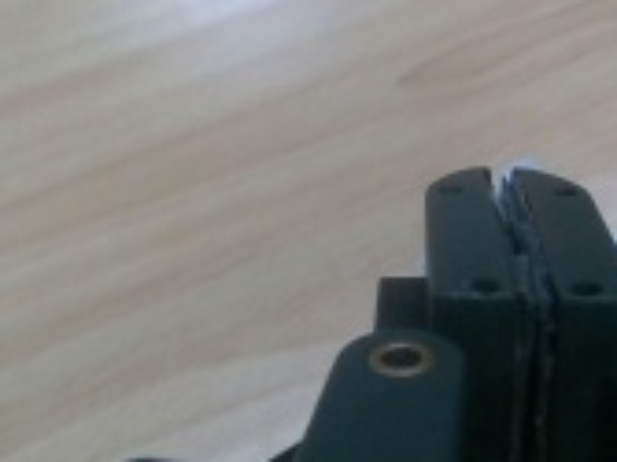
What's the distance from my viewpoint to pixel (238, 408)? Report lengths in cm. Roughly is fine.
roughly 19 cm
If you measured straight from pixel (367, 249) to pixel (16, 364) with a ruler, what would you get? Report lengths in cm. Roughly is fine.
roughly 9 cm
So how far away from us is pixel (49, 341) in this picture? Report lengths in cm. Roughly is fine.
roughly 20 cm
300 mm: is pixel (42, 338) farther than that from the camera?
no
